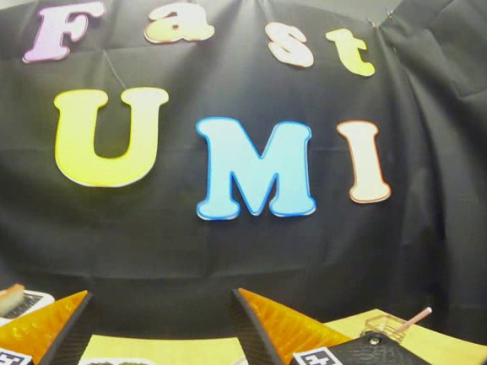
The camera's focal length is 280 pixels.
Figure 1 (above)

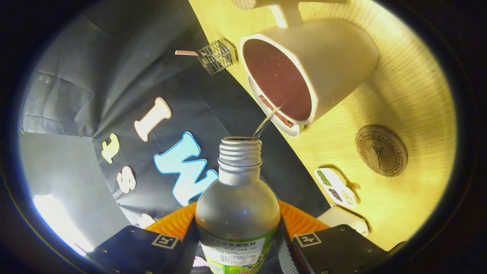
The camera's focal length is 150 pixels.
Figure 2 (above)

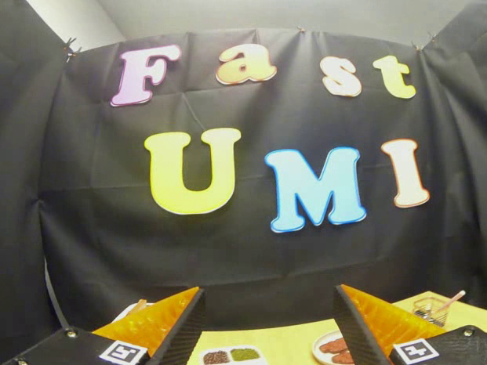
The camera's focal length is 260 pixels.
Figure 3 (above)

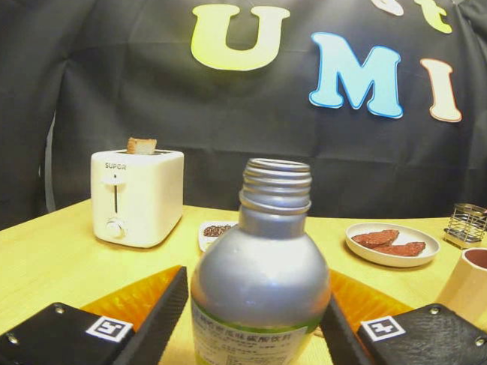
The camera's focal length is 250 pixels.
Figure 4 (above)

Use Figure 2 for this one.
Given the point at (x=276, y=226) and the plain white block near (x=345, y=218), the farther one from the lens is the plain white block near (x=345, y=218).
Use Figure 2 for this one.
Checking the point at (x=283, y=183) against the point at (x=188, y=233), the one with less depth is the point at (x=188, y=233).
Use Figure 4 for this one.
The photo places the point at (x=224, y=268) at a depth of 0.095 m.
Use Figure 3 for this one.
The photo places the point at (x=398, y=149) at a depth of 0.846 m.
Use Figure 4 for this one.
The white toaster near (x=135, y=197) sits 0.345 m from the camera.
